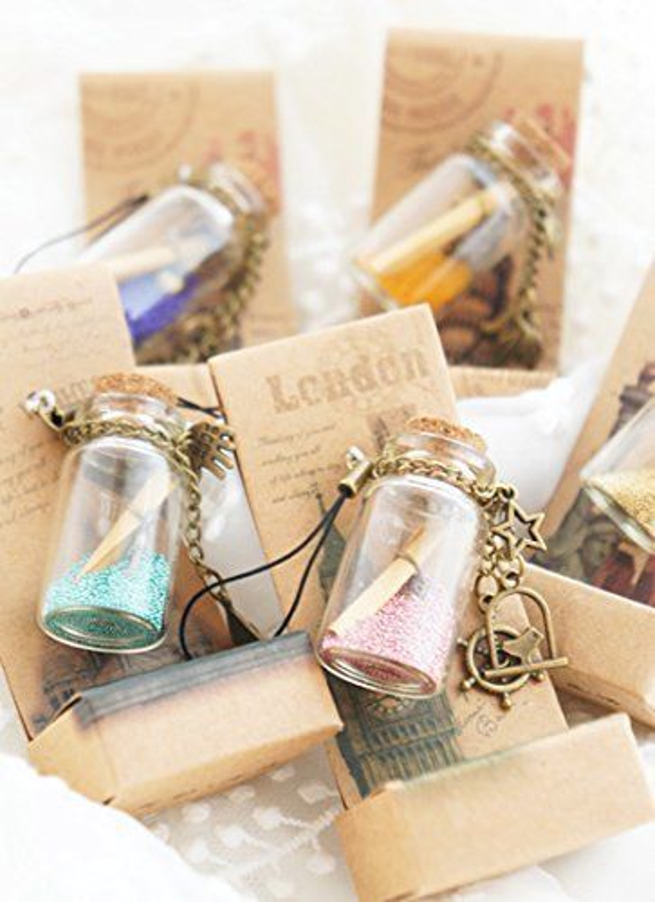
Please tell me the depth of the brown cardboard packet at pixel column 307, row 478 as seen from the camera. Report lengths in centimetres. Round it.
Estimated at 30 centimetres.
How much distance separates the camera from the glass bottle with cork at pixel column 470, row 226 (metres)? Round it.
Roughly 0.37 metres.
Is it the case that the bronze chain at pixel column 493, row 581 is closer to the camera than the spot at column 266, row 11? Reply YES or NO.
YES.
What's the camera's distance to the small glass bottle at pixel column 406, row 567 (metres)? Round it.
0.29 metres, roughly.
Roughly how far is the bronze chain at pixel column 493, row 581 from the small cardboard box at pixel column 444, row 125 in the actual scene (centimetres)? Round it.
About 11 centimetres apart.
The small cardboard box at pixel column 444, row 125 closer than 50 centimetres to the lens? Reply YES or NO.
YES.
